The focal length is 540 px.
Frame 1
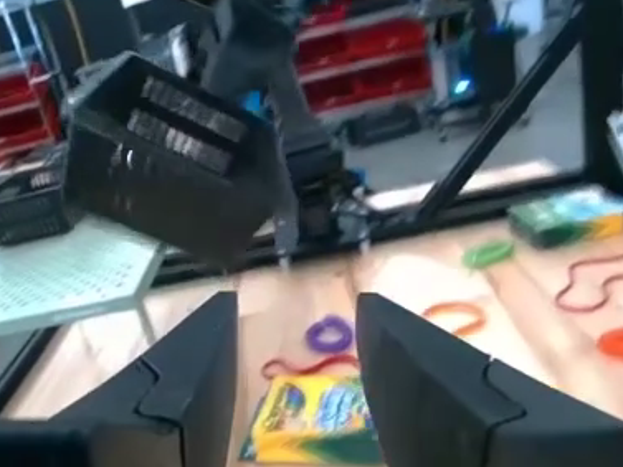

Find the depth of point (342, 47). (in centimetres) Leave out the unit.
379.1
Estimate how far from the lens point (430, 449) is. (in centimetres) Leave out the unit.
7.5
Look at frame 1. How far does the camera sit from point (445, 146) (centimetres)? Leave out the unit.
345.5
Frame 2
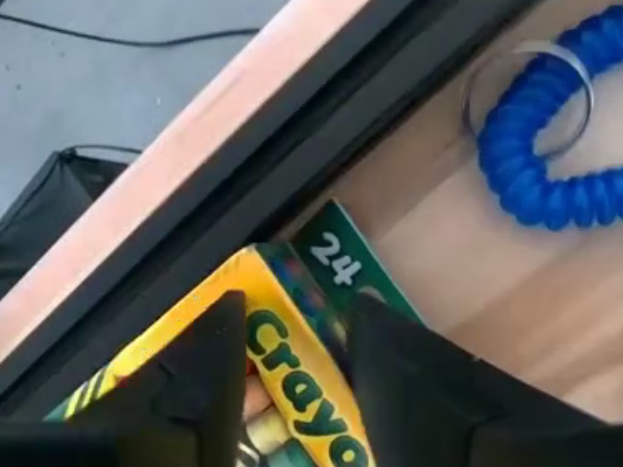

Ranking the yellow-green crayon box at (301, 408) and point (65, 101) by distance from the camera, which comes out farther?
point (65, 101)
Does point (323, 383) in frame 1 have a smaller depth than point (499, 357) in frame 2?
No.
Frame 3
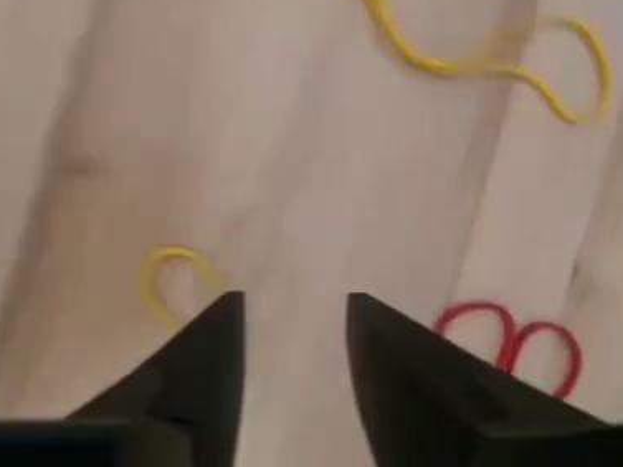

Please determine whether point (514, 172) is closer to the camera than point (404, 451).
No.
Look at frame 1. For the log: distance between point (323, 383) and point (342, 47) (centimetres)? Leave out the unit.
364.3
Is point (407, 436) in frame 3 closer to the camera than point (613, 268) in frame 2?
Yes.
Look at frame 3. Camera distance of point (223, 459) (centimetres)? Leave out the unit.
7.9
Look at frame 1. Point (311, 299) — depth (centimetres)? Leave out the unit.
62.5
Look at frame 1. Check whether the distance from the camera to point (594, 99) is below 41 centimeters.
No.
